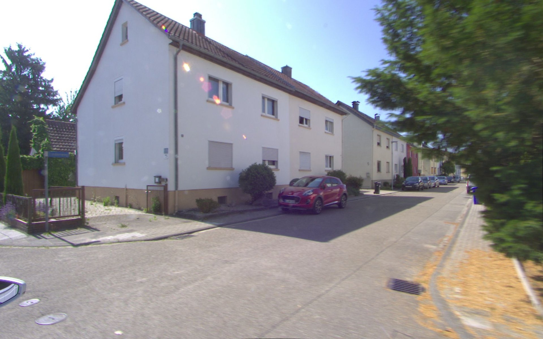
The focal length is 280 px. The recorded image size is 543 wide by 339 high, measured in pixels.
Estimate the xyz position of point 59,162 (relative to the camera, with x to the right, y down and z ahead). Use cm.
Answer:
(-1489, -85, 1948)

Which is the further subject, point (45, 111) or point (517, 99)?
point (45, 111)

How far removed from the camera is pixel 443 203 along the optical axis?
1629cm

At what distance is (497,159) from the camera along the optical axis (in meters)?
3.63

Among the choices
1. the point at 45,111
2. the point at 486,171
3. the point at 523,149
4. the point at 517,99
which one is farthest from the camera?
the point at 45,111

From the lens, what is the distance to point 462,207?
1460 cm

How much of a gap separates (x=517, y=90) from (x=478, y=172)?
1402mm

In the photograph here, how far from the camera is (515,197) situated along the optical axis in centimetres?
298

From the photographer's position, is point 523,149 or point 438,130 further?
point 438,130

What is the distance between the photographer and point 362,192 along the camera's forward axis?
986 inches

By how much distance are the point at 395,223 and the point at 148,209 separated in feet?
30.5

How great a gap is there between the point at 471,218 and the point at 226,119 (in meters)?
10.7

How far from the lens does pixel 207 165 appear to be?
1203 cm

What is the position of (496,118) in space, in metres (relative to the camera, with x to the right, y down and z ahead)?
(2.47, -0.60, 3.05)

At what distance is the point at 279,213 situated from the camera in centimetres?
1168

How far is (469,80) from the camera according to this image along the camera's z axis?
2.57 metres

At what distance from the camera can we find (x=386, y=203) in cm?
1599

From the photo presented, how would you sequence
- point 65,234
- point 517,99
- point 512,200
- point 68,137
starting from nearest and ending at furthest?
point 517,99, point 512,200, point 65,234, point 68,137

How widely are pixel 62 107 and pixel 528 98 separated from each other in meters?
52.3

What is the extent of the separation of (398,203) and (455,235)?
8.67m

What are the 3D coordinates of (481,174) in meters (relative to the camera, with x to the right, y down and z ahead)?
(2.96, 0.00, 3.92)

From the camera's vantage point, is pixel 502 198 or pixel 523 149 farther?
pixel 502 198

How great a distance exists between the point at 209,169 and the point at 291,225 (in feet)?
16.0
